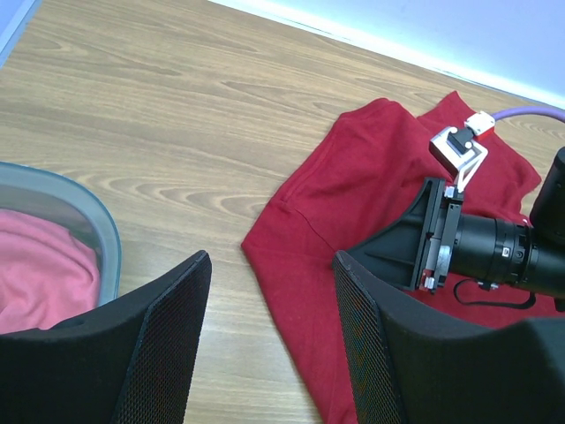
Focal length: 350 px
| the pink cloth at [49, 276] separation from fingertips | 204 mm |
